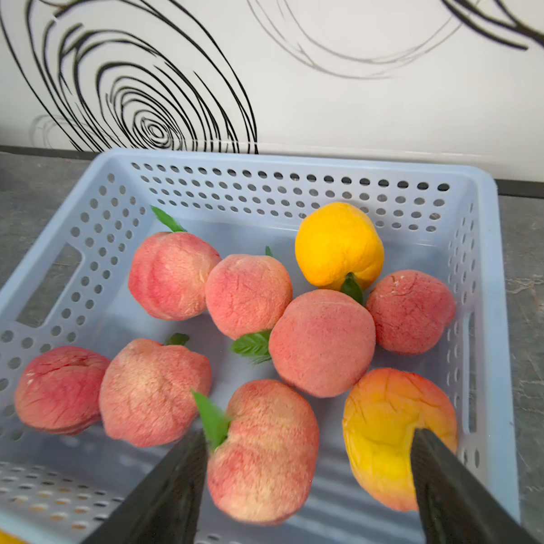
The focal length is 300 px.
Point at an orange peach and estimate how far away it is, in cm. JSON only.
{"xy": [323, 337], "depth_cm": 18.7}
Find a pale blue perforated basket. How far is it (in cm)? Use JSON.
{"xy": [38, 484], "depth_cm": 19.7}
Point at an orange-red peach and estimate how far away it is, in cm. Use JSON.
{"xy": [174, 259], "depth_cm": 23.5}
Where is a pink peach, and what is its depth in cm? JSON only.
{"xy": [153, 376], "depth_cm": 20.1}
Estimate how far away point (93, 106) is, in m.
0.406
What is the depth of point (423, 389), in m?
0.174
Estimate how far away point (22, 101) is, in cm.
43.1
